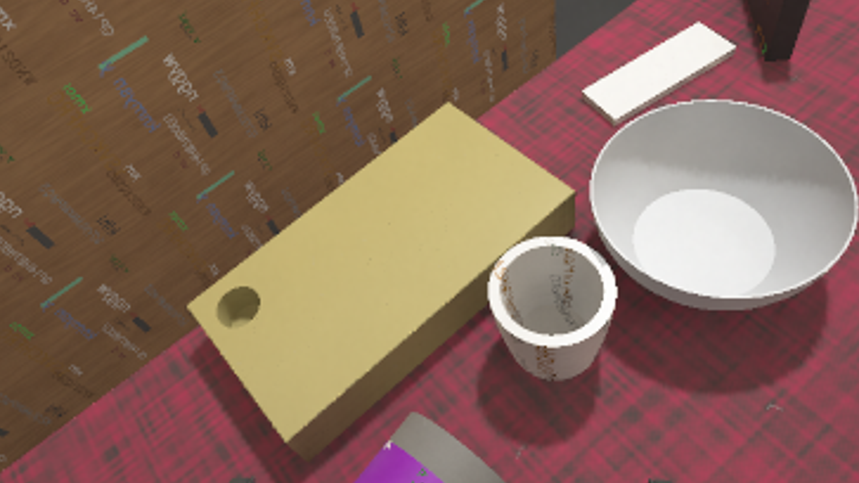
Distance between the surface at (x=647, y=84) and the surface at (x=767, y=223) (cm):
10.8
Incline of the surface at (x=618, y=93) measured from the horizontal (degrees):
0
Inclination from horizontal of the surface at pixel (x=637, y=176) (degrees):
57
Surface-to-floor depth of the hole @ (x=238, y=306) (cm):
1.9
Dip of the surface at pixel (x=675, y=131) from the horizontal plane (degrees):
71
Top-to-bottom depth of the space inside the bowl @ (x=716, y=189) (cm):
4.3
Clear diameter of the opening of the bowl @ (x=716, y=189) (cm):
10.6
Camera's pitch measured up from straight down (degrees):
34
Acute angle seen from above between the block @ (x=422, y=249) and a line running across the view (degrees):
41
